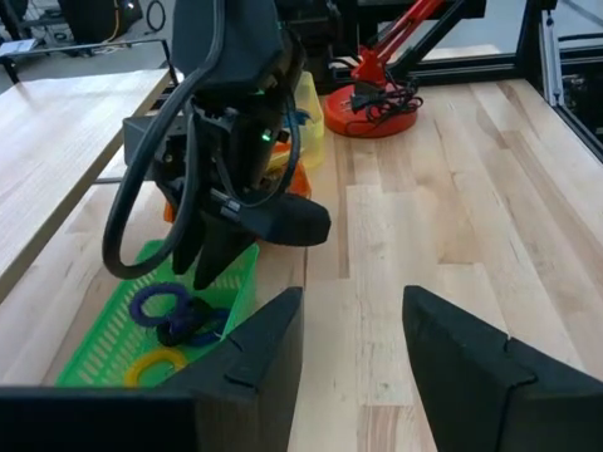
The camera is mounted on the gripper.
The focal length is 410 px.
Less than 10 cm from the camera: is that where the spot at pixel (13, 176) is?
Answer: No
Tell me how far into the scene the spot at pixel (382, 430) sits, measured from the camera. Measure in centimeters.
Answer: 29.0 cm
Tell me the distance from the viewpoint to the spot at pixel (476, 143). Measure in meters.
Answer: 0.555 m
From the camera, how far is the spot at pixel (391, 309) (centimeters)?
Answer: 36.8 cm
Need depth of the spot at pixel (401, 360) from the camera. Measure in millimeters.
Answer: 328 mm
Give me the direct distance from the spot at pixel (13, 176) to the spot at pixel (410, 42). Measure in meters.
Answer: 0.617 m
